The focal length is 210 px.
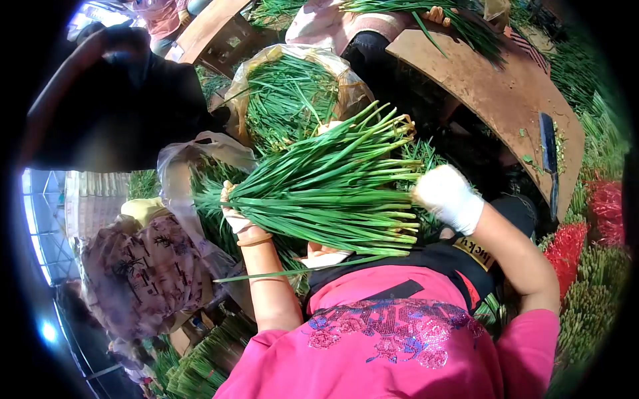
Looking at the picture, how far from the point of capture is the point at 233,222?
15.14 inches

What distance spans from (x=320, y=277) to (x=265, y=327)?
157mm

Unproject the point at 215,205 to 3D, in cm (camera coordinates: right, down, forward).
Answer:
(-25.0, 1.1, 41.3)

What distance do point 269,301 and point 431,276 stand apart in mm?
300

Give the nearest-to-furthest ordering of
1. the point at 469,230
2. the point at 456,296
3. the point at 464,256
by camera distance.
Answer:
the point at 469,230 < the point at 456,296 < the point at 464,256

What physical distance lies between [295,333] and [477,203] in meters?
0.327

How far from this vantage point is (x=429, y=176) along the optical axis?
296mm

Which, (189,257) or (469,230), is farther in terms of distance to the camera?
(189,257)

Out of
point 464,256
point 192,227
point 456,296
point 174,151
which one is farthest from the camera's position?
point 192,227

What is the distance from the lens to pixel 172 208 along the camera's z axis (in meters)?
0.520

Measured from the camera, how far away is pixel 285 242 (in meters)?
0.617

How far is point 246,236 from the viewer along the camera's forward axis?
382mm

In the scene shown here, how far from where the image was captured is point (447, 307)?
203 millimetres

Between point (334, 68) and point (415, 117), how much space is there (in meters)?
0.490

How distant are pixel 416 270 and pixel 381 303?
119 millimetres

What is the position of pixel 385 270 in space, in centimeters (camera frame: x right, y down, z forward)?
(10.2, 12.2, 33.2)

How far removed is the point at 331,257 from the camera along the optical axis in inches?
15.81

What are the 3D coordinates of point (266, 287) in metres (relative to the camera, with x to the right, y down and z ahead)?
(-0.113, 0.162, 0.344)

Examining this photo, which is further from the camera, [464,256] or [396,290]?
[464,256]

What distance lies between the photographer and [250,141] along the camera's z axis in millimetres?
797

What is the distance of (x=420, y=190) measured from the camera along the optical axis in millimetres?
308

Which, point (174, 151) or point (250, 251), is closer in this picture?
point (250, 251)

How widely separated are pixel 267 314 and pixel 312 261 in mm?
158
